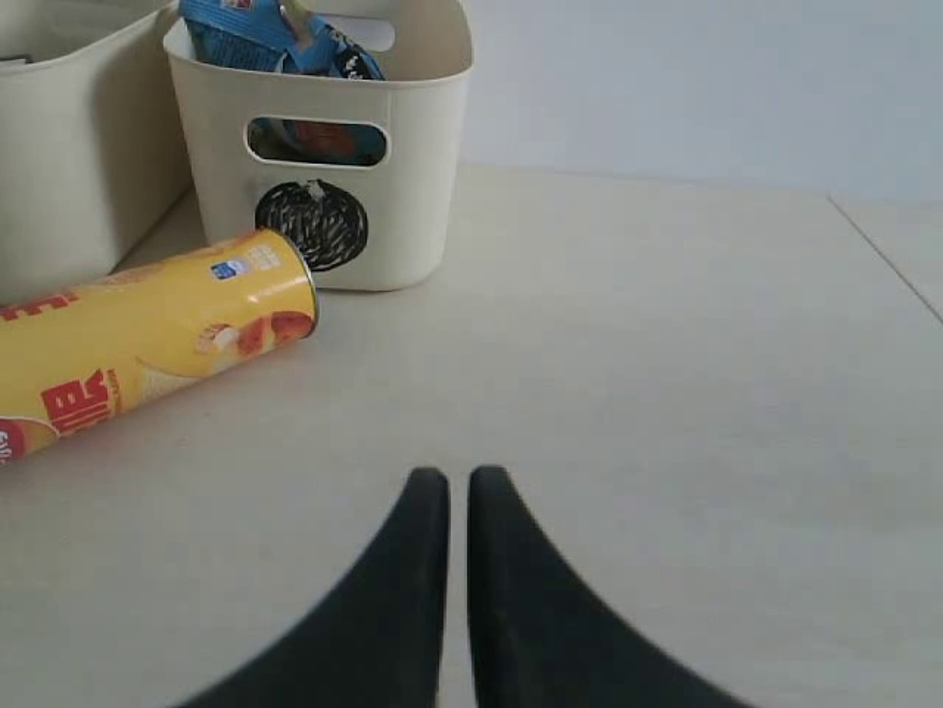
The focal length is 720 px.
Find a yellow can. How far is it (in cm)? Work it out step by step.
Location: (140, 356)
Edges: (116, 275), (166, 394)
Size in the image = sqrt((166 - 116)^2 + (394 - 275)^2) = 129 px
Actual size ≈ 6.3 cm
Depth = focal length * actual size / size in the image = 720 * 6.3 / 129 = 35.2 cm
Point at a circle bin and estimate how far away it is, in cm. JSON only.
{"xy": [429, 221], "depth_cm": 46.7}
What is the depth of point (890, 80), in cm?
60.5
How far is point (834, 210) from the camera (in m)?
0.651
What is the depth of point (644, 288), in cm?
51.6
